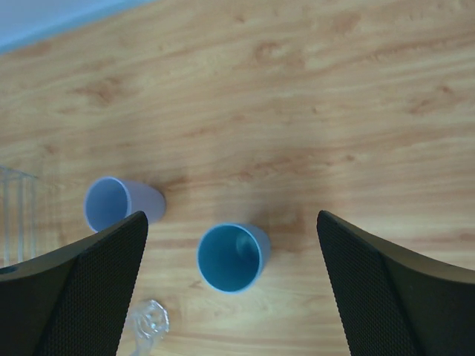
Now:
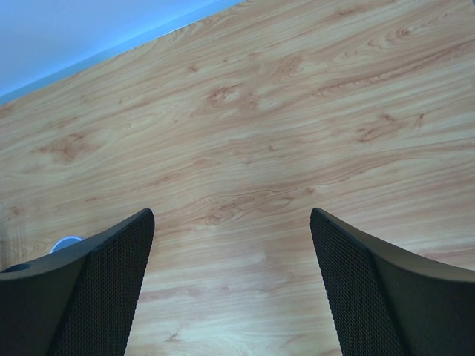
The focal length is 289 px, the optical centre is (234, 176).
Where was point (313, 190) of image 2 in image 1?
[353, 158]
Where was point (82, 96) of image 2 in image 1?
[121, 39]
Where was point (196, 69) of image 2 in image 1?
[243, 19]
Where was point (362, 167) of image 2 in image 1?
[409, 140]
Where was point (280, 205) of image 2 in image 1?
[317, 170]
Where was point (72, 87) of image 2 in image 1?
[111, 28]
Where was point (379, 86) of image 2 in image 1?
[443, 54]
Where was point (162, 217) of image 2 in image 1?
[195, 170]
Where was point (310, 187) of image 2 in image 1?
[351, 154]
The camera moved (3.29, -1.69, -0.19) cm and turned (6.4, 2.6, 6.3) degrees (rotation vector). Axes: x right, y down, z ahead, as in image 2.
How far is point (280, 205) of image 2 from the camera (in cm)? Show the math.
In image 1: (317, 170)
Lens distortion: small
Corrected for the turn = (317, 170) rotated by (-6.4, -2.6, -6.3) degrees = (304, 194)
Disparity in x = 304 - 280 = 24 px
Pixels from centre = 304 - 234 = 70 px
Depth = (focal length * move right - pixels from centre * move ahead) / disparity = (289 * 3.29 - 70 * (-0.19)) / 24 = (950.81 - (-13.3)) / 24 = 964.11 / 24 = 40.2 cm
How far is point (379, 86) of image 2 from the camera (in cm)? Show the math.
In image 1: (443, 54)
Lens distortion: small
Corrected for the turn = (443, 54) rotated by (-6.4, -2.6, -6.3) degrees = (404, 74)
Disparity in x = 404 - 379 = 25 px
Pixels from centre = 404 - 234 = 170 px
Depth = (focal length * move right - pixels from centre * move ahead) / disparity = (289 * 3.29 - 170 * (-0.19)) / 25 = (950.81 - (-32.3)) / 25 = 983.11 / 25 = 39.3 cm
